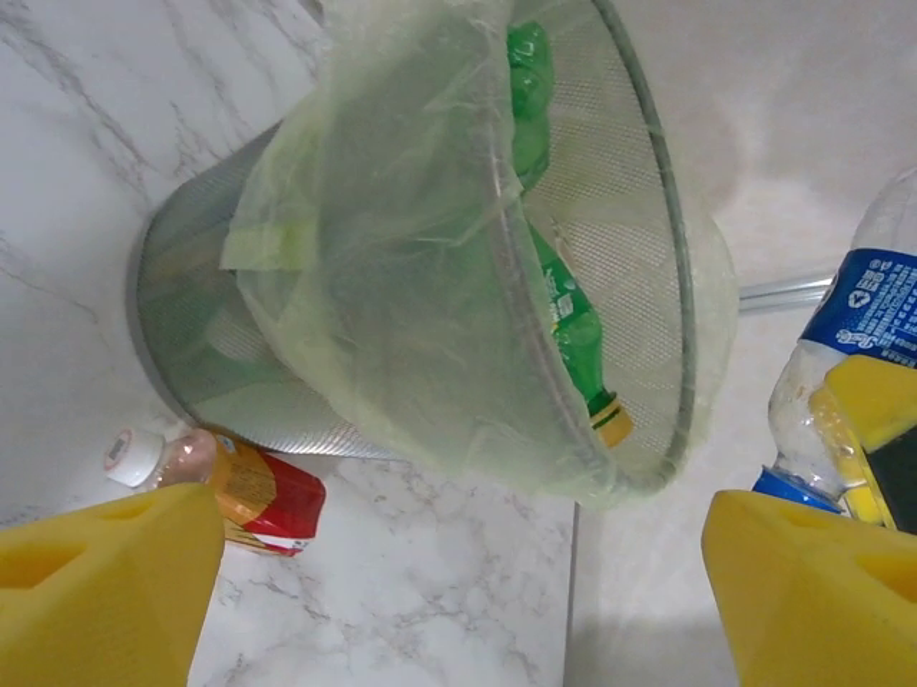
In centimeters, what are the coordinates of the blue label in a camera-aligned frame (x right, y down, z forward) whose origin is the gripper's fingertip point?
(15.2, -4.0, 11.1)
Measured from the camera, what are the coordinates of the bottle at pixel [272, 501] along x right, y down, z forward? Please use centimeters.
(-11.4, 10.0, 34.8)
